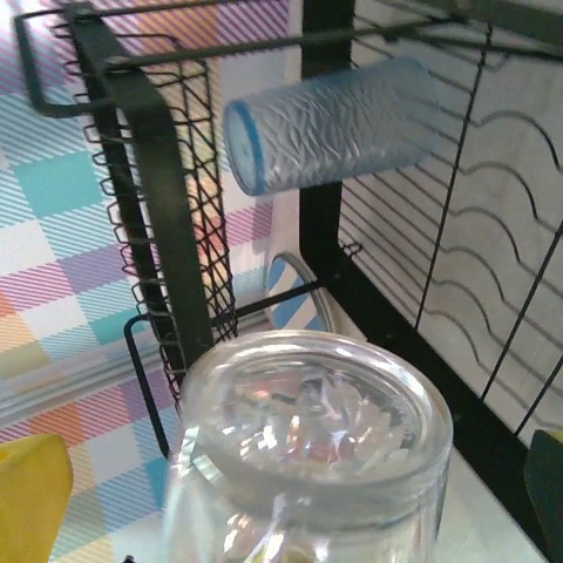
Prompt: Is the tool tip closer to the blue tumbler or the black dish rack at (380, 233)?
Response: the blue tumbler

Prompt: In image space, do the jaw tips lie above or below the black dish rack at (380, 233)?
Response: below

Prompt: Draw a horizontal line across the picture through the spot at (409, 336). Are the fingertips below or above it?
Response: below

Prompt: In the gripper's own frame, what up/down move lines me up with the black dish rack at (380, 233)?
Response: down: 0.089 m

